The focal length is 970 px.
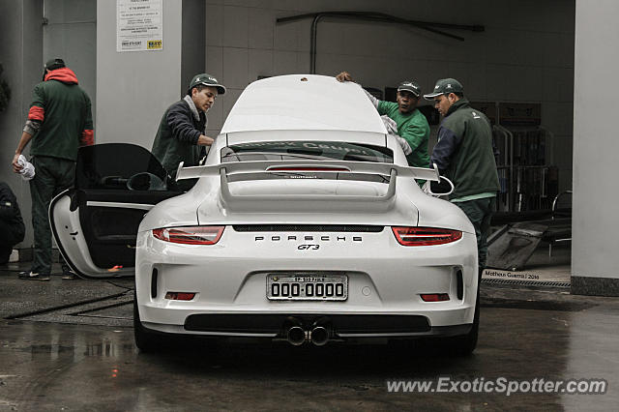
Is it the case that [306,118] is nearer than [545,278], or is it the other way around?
[306,118]

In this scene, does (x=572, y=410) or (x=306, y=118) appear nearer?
(x=572, y=410)

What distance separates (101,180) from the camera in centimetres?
684

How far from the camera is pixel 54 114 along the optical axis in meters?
9.41

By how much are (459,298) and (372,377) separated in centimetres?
63

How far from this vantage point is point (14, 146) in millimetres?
10906

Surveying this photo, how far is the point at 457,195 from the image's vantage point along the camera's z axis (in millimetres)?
7902

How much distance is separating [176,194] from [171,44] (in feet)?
11.4

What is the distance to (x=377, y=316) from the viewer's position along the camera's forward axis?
15.9 feet

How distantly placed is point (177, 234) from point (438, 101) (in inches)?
149

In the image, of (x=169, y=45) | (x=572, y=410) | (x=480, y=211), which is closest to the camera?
(x=572, y=410)

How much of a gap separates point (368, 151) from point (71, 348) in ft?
7.06

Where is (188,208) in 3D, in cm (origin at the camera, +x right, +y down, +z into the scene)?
(-64, 1, 511)

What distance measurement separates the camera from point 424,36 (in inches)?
617

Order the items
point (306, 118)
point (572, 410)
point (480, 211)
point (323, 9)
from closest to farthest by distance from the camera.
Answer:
point (572, 410) < point (306, 118) < point (480, 211) < point (323, 9)

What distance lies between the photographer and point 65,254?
657 centimetres

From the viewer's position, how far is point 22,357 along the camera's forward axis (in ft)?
18.2

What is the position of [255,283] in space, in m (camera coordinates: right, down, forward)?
(-0.27, 0.39, 4.84)

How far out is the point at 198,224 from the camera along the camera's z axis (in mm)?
4922

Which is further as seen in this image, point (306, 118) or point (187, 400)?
point (306, 118)

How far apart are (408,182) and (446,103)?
2708 mm

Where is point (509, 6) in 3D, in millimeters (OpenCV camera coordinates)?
(3364, -3364, 16422)

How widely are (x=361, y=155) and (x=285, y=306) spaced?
1.33 metres
